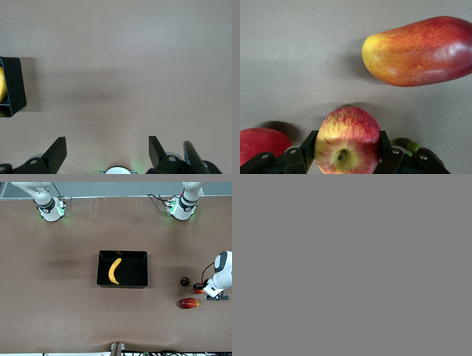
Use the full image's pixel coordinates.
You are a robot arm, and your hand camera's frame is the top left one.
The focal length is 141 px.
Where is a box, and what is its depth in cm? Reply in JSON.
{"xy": [14, 87], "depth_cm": 55.9}
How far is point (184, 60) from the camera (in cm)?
56.0
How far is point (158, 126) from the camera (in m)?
0.640
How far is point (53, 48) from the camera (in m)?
0.581
